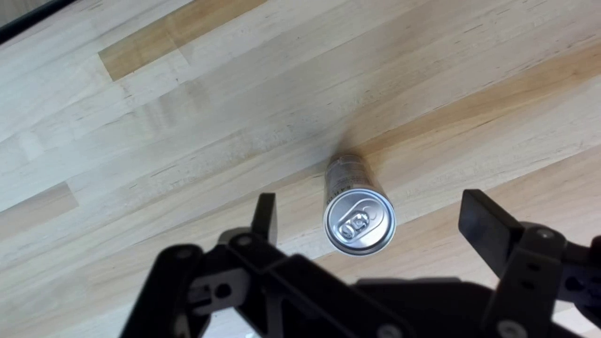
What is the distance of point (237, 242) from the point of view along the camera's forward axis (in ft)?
0.376

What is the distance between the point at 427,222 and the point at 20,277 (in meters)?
0.501

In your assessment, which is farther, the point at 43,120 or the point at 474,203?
the point at 43,120

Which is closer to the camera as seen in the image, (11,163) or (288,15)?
(288,15)

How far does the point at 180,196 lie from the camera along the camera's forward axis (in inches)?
15.56

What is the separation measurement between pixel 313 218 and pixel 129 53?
0.266m

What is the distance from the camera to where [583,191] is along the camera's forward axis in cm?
36.3

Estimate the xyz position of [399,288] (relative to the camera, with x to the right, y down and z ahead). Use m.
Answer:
(0.027, 0.033, 0.095)

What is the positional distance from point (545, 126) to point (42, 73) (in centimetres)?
53.7

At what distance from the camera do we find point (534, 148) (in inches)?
14.09

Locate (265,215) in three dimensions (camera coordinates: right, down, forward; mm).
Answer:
(-15, 18, 135)

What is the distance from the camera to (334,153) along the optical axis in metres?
0.373

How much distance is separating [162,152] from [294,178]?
5.93 inches

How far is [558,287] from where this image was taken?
8.7cm

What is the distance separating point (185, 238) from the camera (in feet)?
1.332

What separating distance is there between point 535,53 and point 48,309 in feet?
2.079

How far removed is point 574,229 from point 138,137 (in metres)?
0.487

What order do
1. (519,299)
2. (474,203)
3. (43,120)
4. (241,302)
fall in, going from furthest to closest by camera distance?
(43,120), (474,203), (241,302), (519,299)

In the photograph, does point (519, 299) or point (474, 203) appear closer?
point (519, 299)

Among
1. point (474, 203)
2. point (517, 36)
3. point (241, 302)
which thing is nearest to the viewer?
point (241, 302)

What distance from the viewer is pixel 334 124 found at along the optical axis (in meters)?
0.367

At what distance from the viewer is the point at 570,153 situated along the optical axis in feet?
1.169

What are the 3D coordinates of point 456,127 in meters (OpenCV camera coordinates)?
(0.160, -0.044, 0.359)
